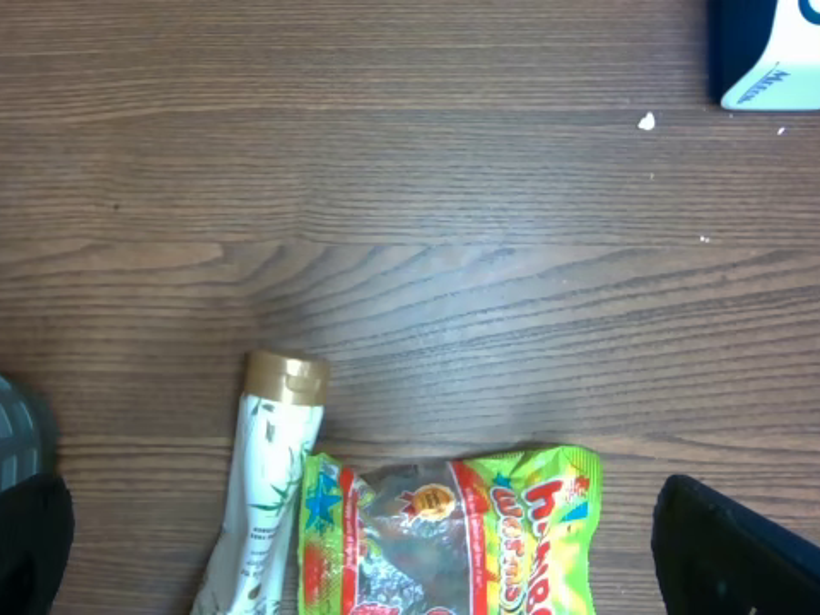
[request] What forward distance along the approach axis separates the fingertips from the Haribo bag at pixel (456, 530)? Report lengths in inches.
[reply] Approx. 5.9 in
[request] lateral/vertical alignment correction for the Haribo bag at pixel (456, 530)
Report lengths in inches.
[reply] Right by 2.2 in, down by 6.7 in
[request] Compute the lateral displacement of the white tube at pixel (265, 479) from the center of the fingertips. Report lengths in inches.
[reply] Left by 1.9 in
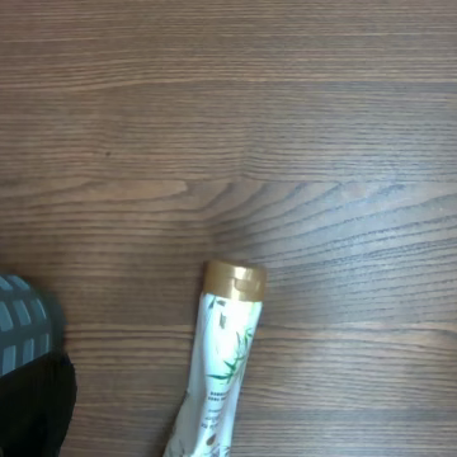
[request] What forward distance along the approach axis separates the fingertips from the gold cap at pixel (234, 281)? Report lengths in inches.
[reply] Approx. 7.3 in
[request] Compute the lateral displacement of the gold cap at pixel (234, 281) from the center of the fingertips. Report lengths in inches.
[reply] Left by 1.5 in
